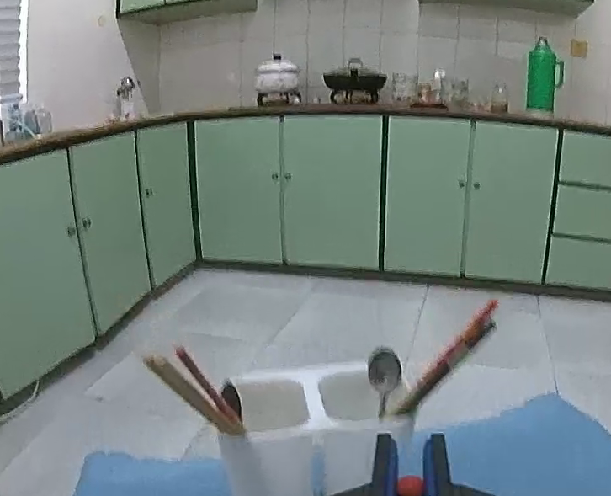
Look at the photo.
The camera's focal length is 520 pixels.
### distance from camera to the white two-compartment holder at (313, 440)?
[A] 0.09 meters
[B] 0.05 meters
[C] 0.18 meters
[D] 0.34 meters
D

### quick check: point (608, 311) or the spoon at (385, 376) closer to cam?
[A] point (608, 311)
[B] the spoon at (385, 376)
B

### Which is closer to the camera if you compare point (383, 296) and point (120, 456)?
[A] point (383, 296)
[B] point (120, 456)
B

### Guess how far point (50, 15) is from the lens.
[A] 2.06 meters
[B] 1.34 meters
A

### What's the straight distance from point (50, 15) over to the spoon at (385, 376)?
[A] 2.44 meters
[B] 3.69 meters
A

